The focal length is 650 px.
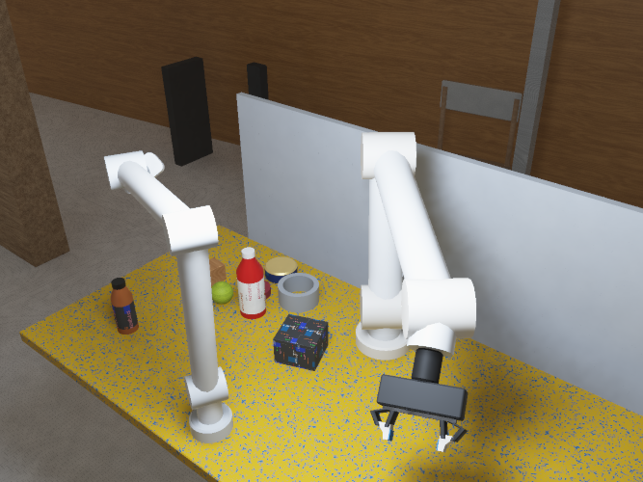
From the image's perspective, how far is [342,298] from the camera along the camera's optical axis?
162.1 centimetres

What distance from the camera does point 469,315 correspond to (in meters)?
1.000

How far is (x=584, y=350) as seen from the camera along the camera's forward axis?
1.446m

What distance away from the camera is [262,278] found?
1518 millimetres

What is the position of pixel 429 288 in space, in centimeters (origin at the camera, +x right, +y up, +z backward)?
(17.0, -7.5, -101.4)

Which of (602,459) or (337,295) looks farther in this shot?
(337,295)

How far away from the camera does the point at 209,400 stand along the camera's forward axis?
118.8 cm

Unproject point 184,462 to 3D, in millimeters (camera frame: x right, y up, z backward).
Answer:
(-258, -417, -1227)

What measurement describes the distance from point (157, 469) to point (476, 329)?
1.337 meters

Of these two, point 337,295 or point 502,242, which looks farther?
point 337,295

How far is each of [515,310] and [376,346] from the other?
14.31 inches

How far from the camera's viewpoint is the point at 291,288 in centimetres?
163.9

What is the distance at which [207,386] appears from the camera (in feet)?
3.841

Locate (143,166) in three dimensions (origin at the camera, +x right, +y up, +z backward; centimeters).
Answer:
(-32.4, 13.6, -118.8)

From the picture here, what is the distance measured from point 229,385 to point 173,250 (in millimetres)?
524

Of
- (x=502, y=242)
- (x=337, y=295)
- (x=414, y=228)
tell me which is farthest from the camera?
(x=337, y=295)

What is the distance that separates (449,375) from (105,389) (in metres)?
0.725

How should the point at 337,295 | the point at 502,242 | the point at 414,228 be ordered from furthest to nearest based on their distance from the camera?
the point at 337,295
the point at 502,242
the point at 414,228

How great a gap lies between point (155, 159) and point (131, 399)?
495mm

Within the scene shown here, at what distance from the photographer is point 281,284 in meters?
1.591

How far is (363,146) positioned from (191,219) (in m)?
0.474

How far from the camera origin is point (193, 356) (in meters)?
1.119
